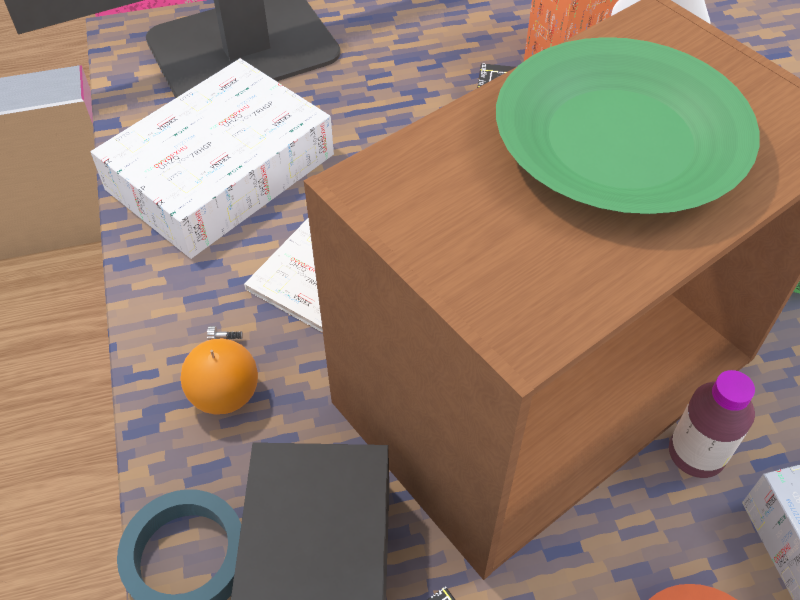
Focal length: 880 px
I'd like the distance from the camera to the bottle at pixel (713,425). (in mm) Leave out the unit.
713

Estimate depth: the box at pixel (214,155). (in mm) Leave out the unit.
936

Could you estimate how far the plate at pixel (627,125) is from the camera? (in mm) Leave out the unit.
615

